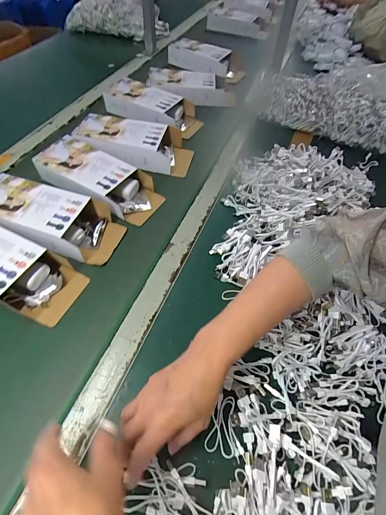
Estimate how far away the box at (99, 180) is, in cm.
56.6
